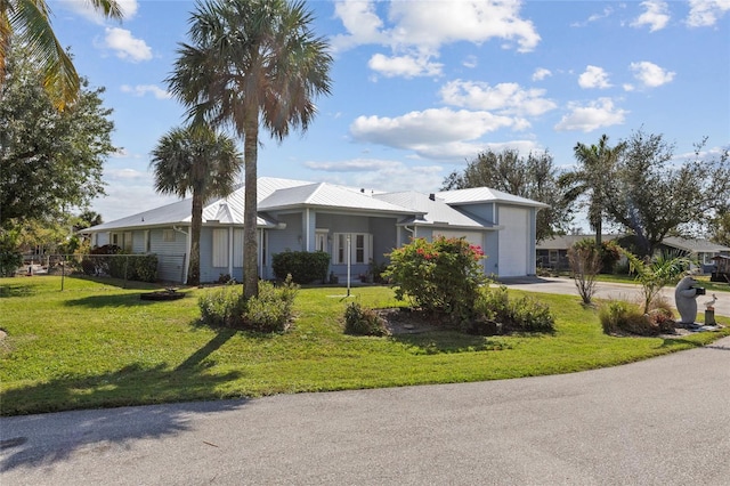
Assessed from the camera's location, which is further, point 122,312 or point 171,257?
point 171,257

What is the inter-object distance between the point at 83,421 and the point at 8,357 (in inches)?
166

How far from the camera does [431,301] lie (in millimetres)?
13477

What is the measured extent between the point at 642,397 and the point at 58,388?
780cm

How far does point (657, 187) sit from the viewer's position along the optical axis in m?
38.8

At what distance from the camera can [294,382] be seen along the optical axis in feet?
24.9

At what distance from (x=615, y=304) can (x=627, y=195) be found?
2871cm

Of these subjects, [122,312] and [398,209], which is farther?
[398,209]

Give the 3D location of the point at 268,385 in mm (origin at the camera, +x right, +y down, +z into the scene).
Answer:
(-1349, 1988, 7410)

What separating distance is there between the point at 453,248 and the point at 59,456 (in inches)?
399

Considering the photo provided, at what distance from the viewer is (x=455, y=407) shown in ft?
20.8

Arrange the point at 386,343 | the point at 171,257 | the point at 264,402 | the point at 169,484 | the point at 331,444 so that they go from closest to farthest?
the point at 169,484
the point at 331,444
the point at 264,402
the point at 386,343
the point at 171,257

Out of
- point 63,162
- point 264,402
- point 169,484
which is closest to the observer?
point 169,484

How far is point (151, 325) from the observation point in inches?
434

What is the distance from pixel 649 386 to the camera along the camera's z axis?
25.3 ft

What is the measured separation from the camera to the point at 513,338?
40.8ft

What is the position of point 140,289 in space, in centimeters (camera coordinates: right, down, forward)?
(-772, 159, 1823)

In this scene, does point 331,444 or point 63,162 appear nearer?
point 331,444

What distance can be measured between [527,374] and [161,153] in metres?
15.4

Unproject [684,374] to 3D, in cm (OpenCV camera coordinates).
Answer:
(521, 214, 862)

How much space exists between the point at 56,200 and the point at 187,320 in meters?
11.3

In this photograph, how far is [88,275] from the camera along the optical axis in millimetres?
25781

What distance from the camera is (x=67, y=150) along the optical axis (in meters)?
18.0
